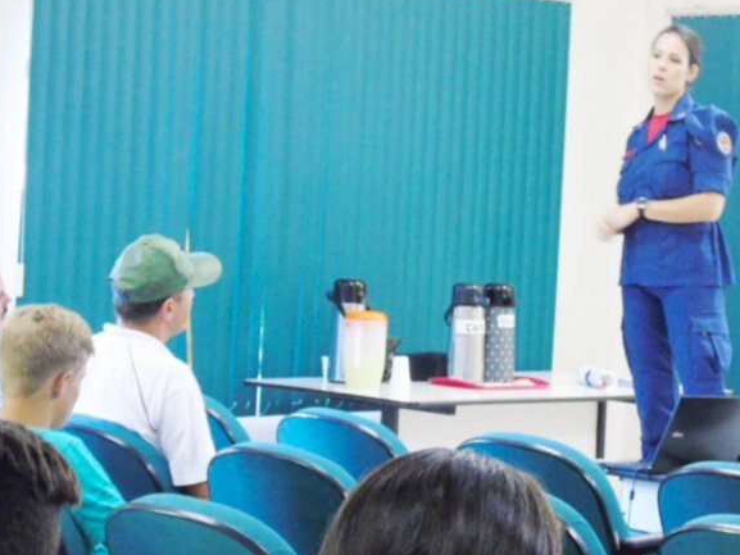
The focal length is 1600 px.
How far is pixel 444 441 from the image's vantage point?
7000 mm

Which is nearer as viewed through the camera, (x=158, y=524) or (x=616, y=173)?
(x=158, y=524)

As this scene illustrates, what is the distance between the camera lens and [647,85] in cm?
759

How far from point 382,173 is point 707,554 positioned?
13.8 ft

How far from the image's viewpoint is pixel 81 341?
3.34 m

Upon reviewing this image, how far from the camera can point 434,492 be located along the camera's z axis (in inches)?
48.4

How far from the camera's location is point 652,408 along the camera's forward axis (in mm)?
5437

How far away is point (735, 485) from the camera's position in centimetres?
328

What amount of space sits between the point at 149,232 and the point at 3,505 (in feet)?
15.3

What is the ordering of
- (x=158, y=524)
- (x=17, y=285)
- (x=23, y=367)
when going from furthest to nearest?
(x=17, y=285), (x=23, y=367), (x=158, y=524)

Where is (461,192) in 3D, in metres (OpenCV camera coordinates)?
(0.40, -0.37, 7.08)

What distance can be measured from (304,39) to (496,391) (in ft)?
5.49

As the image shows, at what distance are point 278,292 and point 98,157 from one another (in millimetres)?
950

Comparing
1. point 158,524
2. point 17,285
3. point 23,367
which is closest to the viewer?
point 158,524

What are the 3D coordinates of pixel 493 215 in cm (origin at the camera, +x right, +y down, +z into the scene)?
(55, -28, 718)

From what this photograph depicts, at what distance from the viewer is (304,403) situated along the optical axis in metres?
6.70

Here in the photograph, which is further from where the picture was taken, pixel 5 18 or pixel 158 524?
pixel 5 18

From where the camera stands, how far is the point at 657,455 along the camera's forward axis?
4926 mm

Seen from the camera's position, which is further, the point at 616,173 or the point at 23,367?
the point at 616,173

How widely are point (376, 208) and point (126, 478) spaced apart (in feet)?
11.2

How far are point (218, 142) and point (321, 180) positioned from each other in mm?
488

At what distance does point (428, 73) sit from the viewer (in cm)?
696

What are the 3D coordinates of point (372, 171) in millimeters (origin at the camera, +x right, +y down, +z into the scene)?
(11, -454, 6841)
